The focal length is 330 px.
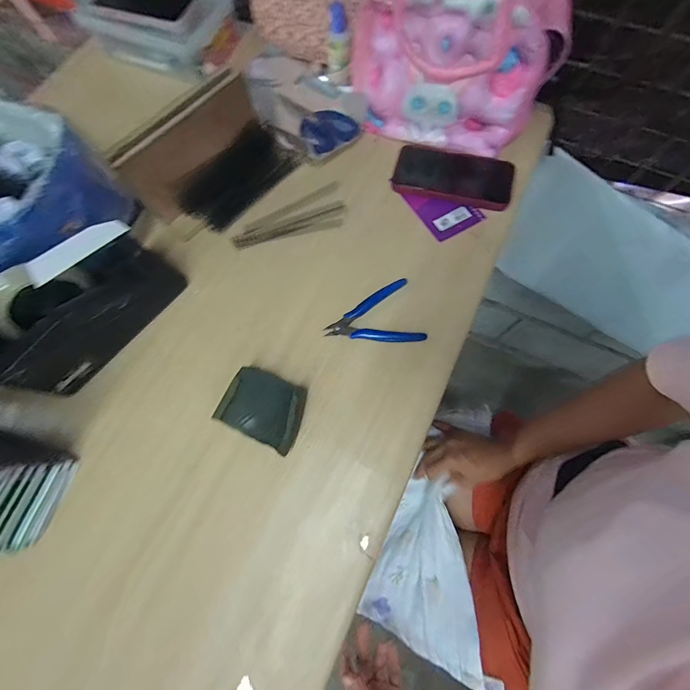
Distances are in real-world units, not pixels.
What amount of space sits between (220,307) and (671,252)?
729 millimetres

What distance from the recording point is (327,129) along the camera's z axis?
19.13 inches

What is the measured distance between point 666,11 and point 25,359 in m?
0.857

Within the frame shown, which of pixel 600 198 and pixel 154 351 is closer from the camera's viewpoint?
pixel 154 351

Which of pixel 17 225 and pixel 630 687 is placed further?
pixel 17 225

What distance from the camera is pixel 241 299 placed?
1.432ft

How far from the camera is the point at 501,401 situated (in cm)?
127.6

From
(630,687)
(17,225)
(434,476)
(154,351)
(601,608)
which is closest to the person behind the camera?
(630,687)

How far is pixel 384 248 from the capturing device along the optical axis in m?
0.438

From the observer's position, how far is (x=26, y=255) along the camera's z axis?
1.094 feet

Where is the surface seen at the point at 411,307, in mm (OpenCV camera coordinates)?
(86, -48, 418)

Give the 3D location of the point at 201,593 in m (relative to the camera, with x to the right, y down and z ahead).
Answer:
(-0.152, 0.262, 0.343)

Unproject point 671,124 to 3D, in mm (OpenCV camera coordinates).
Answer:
(505, -342, 503)

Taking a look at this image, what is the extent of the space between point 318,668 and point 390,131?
67.3 centimetres

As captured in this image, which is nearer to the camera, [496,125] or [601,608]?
[601,608]

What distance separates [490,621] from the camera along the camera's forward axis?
17.03 inches

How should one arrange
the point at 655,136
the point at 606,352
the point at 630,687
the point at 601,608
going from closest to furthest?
the point at 630,687 < the point at 601,608 < the point at 655,136 < the point at 606,352

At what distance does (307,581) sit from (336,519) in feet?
0.215

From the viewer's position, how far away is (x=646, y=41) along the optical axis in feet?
1.432

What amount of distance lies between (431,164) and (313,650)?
0.654 meters

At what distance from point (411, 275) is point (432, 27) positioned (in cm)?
27.6

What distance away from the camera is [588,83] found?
1.636ft

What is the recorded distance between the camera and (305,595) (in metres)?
0.333
